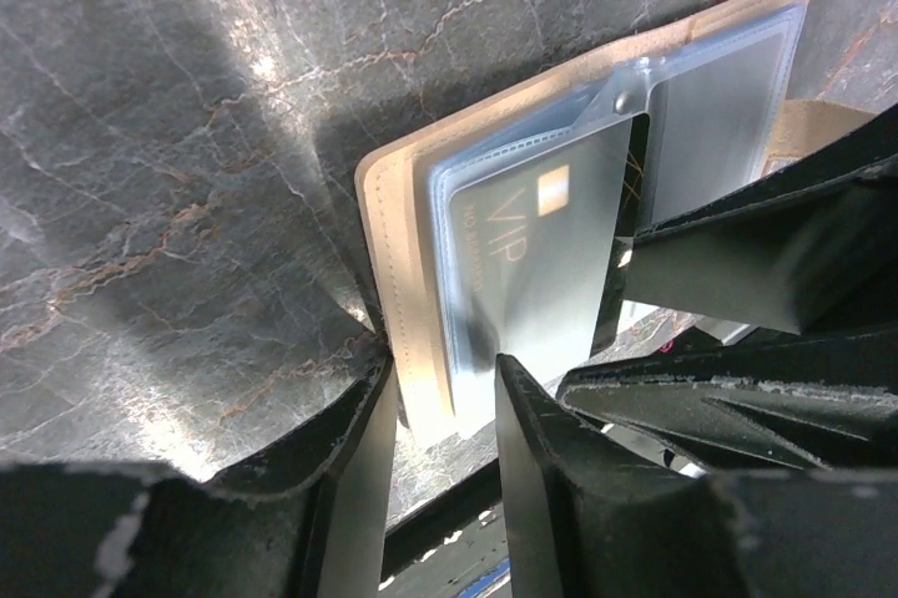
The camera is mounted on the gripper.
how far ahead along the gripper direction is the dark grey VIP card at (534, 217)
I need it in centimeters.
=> Roughly 1.8 centimeters.
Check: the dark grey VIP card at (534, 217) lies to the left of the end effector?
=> nope
